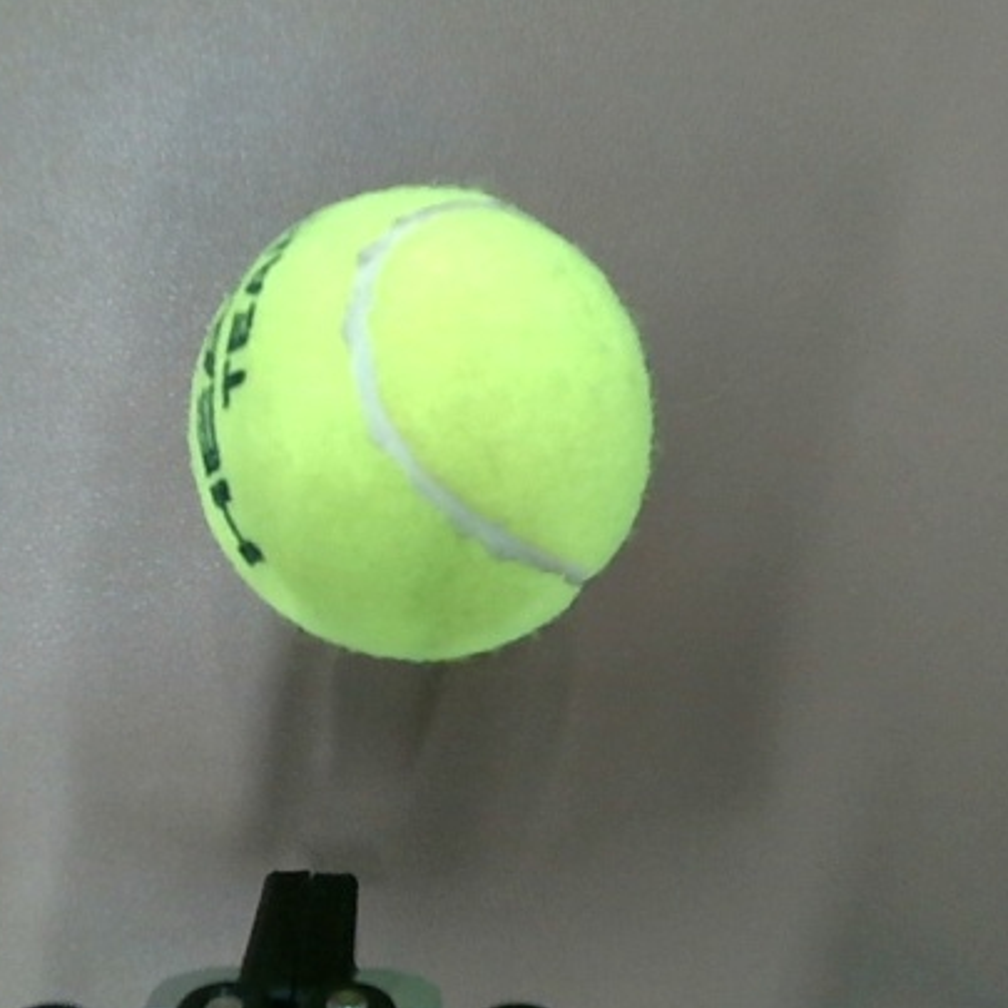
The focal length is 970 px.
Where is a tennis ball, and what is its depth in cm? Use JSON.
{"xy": [424, 416], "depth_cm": 11.5}
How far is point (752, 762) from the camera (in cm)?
18.0
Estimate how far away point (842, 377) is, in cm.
17.2
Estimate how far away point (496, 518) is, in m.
0.120
